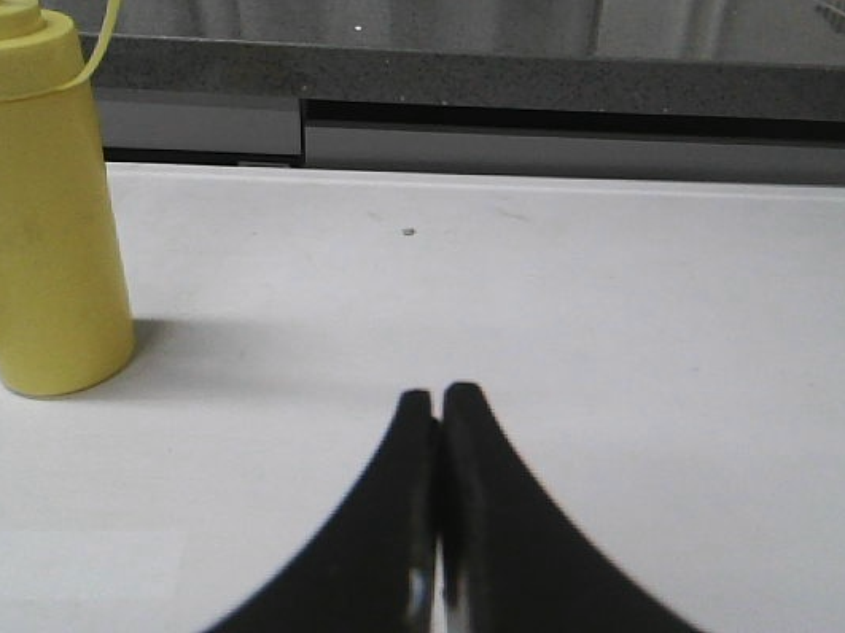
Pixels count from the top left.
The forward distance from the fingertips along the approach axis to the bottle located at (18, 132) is 18.9 centimeters.
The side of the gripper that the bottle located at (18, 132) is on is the left.
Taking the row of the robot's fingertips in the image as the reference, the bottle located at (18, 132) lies above it.
